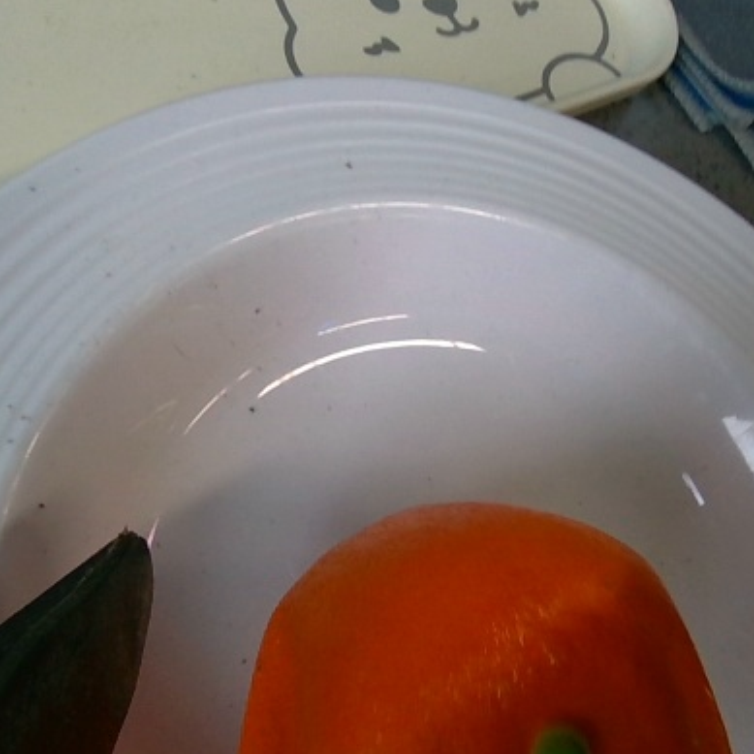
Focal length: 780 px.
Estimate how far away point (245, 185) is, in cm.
14.3
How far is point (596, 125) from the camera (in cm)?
22.7
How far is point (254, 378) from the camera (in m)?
0.150
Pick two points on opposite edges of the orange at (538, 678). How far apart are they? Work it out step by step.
Real span ~ 5.7 cm
Opposite edges: (252, 678), (706, 678)
Span in pixels = 706 - 252 = 454 px
